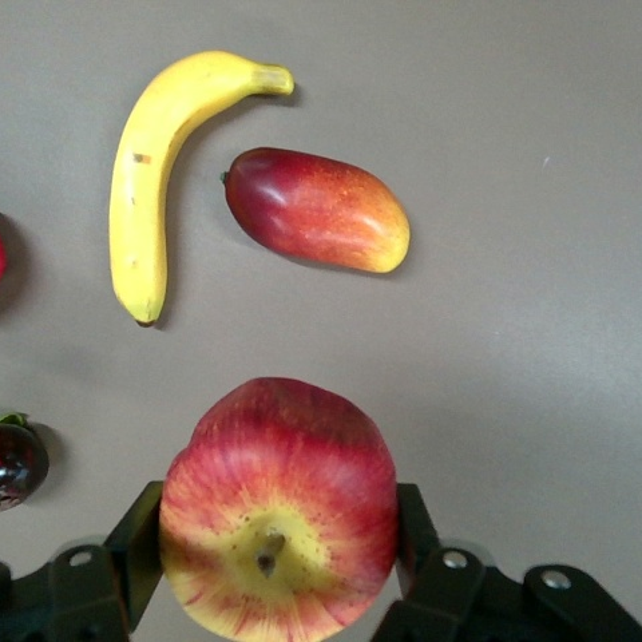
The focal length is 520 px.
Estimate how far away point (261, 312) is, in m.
0.367
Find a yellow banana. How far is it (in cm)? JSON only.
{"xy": [157, 174], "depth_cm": 32.8}
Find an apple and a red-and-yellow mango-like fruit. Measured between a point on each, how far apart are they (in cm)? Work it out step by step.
Apple: pixel (276, 515), depth ≈ 13.1 cm
Red-and-yellow mango-like fruit: pixel (318, 210), depth ≈ 30.5 cm
Difference in the image plane ≈ 11.7 cm
Depth difference = 30.5 - 13.1 = 17.4 cm
Total distance = √(difference in the image plane² + depth difference²) = √(11.7² + 17.4²) = 21.0 cm
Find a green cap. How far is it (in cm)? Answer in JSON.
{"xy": [12, 419], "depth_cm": 37.0}
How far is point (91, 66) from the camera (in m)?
0.355
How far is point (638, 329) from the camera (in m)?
0.363
